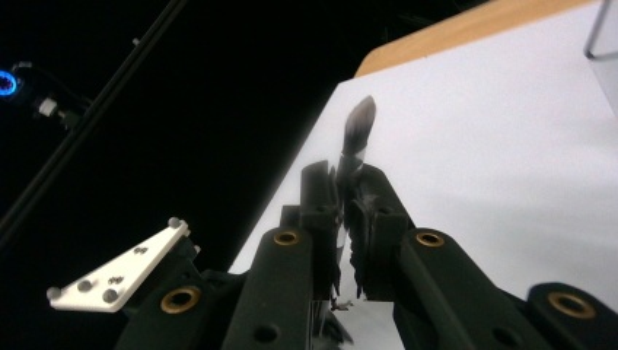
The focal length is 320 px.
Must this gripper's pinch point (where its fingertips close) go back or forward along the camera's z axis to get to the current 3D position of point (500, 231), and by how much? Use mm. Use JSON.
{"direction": "forward", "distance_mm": 115}

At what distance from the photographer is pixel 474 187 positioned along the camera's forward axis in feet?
0.862

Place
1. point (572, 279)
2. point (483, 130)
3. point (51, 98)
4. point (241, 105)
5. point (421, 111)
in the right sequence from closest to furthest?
point (572, 279)
point (483, 130)
point (421, 111)
point (51, 98)
point (241, 105)

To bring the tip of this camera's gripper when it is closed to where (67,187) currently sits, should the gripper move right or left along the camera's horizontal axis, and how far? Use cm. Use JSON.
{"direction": "left", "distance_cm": 59.7}

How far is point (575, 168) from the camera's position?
21.3cm

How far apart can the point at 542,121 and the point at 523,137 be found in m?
0.017

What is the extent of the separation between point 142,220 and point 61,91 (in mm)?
402

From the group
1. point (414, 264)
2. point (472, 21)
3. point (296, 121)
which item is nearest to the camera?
point (414, 264)

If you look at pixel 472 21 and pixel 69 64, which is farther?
pixel 69 64

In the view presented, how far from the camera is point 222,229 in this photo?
99.0 centimetres

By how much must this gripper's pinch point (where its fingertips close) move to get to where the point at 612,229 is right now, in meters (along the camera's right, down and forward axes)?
(0.166, 0.025, 0.069)

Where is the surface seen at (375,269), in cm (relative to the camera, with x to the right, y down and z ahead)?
(1.6, 2.3, 7.8)

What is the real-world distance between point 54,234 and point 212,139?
1.512 ft

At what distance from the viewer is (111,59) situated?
0.909 metres

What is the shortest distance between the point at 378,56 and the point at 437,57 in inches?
7.71

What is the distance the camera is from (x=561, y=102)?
24.5 cm

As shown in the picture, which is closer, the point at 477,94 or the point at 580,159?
the point at 580,159

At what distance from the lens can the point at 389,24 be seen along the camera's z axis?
1416 millimetres

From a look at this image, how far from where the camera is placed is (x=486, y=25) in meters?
0.398

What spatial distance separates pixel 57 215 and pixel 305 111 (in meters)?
0.821

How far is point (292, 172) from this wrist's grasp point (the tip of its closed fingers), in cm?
42.7

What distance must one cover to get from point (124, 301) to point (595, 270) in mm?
267

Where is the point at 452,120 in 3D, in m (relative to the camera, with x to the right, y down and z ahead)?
(0.148, -0.056, 0.324)

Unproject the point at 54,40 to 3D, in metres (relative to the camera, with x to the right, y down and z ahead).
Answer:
(-0.680, -0.360, 0.842)

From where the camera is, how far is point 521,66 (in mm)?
295

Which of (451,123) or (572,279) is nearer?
(572,279)

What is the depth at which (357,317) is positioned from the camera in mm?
280
